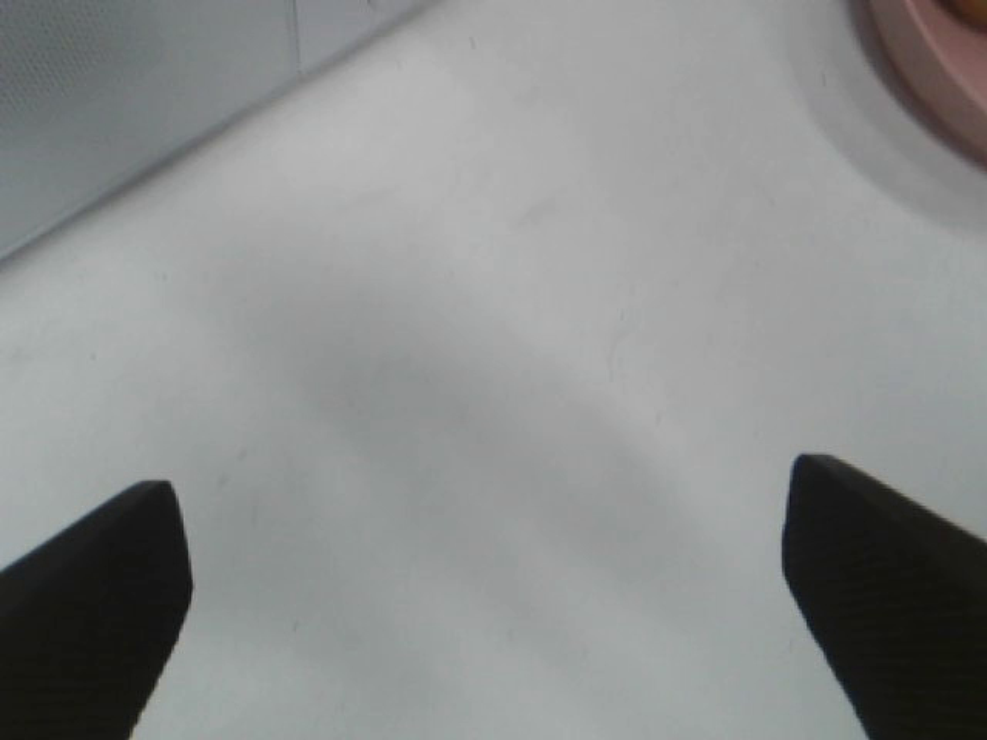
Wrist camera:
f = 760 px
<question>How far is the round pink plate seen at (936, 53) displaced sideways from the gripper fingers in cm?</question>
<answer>Right by 18.6 centimetres</answer>
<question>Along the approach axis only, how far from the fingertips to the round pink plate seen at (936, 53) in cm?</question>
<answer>Approx. 23.1 centimetres</answer>
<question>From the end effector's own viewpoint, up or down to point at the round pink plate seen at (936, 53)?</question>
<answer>Up</answer>
